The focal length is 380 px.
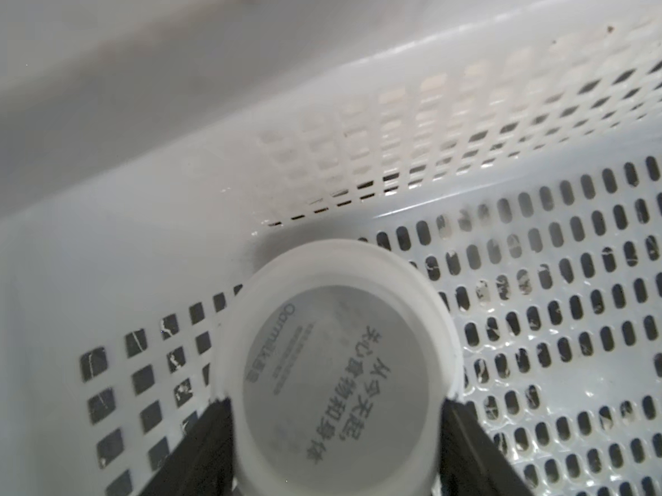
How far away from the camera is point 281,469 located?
100 mm

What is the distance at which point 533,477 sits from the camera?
17.8 cm

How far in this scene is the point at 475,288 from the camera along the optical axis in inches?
6.67

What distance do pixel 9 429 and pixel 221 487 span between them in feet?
0.16

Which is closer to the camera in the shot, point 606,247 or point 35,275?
point 35,275

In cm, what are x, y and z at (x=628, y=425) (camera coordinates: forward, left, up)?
(17.0, -13.0, -7.1)

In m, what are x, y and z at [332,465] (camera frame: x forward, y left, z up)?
(0.098, 0.000, -0.049)

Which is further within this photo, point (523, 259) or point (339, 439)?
point (523, 259)

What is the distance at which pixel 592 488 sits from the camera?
173 mm

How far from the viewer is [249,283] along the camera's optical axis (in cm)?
10.5

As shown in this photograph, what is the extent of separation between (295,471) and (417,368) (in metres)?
0.04

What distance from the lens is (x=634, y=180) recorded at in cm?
16.0

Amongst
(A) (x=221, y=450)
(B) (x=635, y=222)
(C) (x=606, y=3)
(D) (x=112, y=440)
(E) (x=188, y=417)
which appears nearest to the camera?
(C) (x=606, y=3)

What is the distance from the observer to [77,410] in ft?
0.34

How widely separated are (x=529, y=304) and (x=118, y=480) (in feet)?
0.52

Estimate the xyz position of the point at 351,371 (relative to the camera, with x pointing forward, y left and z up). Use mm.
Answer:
(101, -5, -29)

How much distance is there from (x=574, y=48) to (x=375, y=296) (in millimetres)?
68

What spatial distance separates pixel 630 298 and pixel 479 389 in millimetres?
75

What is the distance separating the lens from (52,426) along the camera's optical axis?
97 mm

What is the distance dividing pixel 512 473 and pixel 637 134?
148mm

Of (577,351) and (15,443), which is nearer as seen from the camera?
(15,443)

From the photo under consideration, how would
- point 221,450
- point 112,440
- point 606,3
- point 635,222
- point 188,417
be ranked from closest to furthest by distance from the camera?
point 606,3
point 221,450
point 112,440
point 188,417
point 635,222

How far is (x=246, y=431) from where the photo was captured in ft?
0.33
